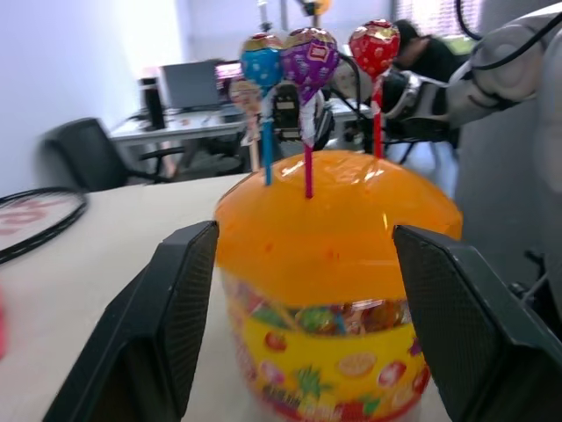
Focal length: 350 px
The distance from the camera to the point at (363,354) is 177 mm.
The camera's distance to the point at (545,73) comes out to 307 mm.
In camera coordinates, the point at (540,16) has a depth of 313 mm.
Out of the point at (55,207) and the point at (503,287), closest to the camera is the point at (503,287).
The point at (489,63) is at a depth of 346 mm.
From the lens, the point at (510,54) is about 327 mm away.
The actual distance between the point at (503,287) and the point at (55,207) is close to 794 mm.
